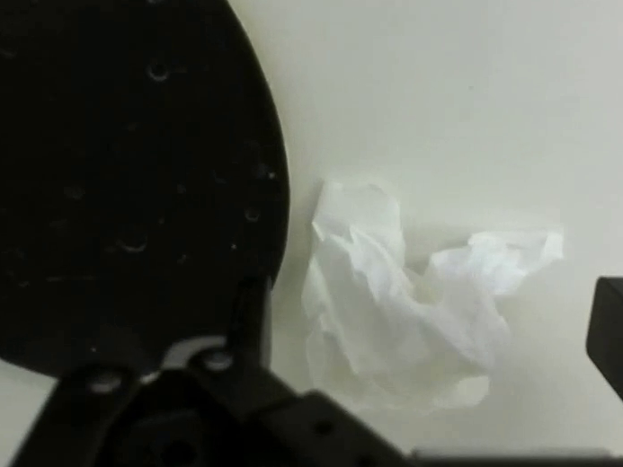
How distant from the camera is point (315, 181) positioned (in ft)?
0.665

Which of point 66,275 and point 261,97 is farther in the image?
point 66,275

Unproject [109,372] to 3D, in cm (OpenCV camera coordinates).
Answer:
(-3.4, 2.3, 11.1)

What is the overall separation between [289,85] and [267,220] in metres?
0.040

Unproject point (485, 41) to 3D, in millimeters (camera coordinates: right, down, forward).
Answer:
(48, -53, 181)

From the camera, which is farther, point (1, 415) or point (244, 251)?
point (1, 415)

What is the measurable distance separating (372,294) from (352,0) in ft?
0.264

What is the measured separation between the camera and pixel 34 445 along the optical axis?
0.095 m

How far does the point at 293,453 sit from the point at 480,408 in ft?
0.512

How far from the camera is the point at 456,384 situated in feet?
0.588

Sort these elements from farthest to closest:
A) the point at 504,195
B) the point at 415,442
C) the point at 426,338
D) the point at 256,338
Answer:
the point at 415,442, the point at 504,195, the point at 426,338, the point at 256,338

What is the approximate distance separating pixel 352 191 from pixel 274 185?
0.025 metres

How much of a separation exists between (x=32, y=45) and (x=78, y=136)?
0.092ft

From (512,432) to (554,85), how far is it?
0.120 metres

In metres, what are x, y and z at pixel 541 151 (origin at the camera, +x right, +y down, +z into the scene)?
(0.066, -0.024, 0.191)

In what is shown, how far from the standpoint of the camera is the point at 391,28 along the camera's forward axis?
0.599 ft

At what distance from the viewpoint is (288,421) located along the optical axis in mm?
94

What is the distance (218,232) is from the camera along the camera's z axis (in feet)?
0.665

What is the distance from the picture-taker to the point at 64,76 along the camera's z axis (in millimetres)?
188

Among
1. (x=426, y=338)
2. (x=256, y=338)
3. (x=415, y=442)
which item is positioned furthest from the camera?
(x=415, y=442)

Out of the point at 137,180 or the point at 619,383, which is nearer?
the point at 619,383

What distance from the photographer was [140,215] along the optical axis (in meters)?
0.203

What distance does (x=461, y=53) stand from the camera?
18.3 centimetres
